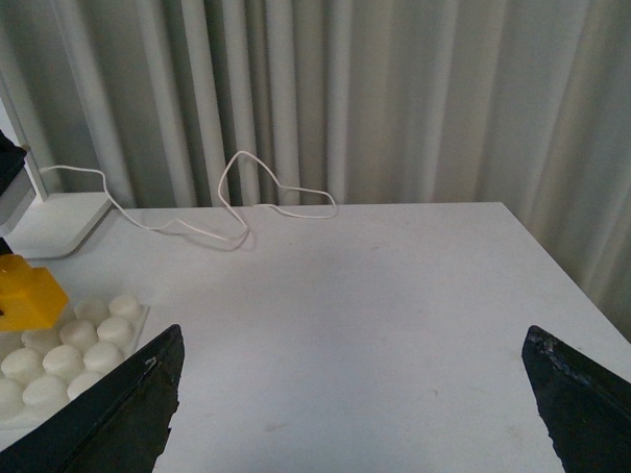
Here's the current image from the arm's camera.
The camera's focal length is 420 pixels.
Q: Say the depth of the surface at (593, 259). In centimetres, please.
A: 64.0
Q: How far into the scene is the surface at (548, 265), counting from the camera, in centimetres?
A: 47.9
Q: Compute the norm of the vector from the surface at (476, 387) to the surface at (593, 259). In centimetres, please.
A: 44.2
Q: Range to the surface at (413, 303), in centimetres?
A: 41.9
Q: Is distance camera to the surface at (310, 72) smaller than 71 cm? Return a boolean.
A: True
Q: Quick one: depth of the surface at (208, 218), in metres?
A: 0.580
